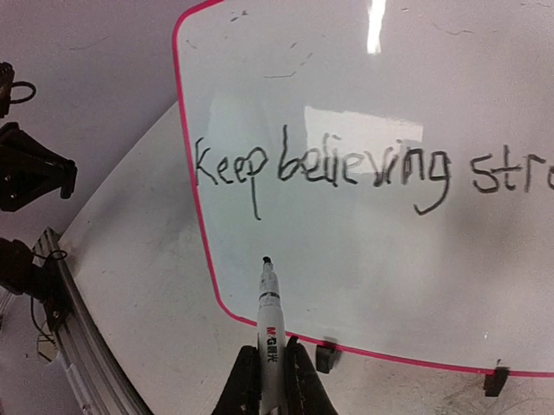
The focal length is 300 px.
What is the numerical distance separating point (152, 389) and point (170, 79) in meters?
0.728

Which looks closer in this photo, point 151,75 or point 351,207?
point 351,207

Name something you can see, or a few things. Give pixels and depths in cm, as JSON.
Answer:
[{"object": "marker", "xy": [267, 303], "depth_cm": 11.2}]

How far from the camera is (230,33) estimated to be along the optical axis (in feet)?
0.633

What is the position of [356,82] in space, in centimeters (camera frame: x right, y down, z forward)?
(5.2, -7.7, 16.5)

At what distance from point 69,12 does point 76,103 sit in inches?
8.71

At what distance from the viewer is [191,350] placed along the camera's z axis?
0.327m

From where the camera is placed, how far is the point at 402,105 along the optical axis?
0.156 meters

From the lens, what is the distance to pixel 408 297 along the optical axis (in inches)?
7.71

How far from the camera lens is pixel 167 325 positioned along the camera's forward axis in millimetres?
360

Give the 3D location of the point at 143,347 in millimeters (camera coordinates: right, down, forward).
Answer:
(-173, 190, 354)

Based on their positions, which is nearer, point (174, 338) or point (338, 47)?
point (338, 47)

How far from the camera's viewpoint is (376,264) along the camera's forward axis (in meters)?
0.200

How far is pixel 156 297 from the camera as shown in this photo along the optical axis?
393 mm

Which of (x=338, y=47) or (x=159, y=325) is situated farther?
(x=159, y=325)

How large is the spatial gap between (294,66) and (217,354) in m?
0.303

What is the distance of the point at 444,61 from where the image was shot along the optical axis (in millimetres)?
134

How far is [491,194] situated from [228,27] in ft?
0.692
